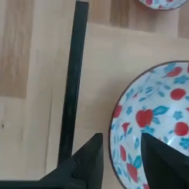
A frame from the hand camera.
The floral mini bowl near (180, 123) — how far ahead of the fingertips along the approach axis? Give it in cm. A rough figure will do.

8

Is it a move to the right to line the TCP up with the floral mini bowl near (180, 123)? Reply YES or NO.

YES

